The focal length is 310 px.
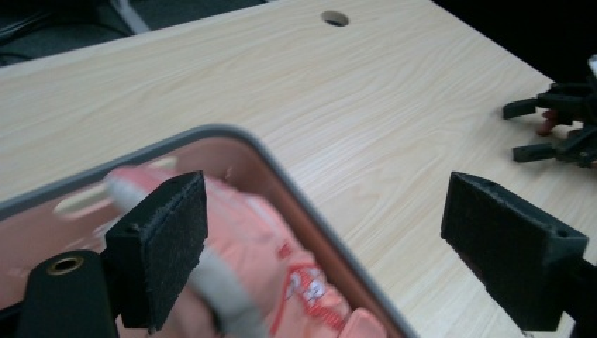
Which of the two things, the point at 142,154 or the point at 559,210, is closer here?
the point at 142,154

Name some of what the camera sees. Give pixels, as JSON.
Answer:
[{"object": "pink cloth", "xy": [282, 268]}]

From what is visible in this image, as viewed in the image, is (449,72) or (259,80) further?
(449,72)

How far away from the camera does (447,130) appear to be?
41.3 cm

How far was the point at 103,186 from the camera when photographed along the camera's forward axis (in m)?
0.204

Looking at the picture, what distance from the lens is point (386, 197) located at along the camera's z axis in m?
0.332

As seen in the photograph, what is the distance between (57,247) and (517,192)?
47.0 cm

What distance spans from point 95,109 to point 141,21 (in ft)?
4.537

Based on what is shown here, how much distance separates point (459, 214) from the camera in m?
0.087

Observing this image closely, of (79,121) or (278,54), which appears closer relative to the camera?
(79,121)

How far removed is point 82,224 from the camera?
215mm

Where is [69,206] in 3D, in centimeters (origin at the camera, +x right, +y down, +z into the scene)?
(-15.0, 2.5, 19.9)

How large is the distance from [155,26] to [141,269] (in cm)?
170.9

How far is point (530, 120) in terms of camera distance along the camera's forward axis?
461 millimetres

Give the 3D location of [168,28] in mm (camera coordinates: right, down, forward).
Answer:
(-179, -194, 422)

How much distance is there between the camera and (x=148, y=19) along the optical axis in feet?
4.892

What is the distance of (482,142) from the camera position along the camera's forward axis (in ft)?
1.351

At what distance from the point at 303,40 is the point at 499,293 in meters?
0.452
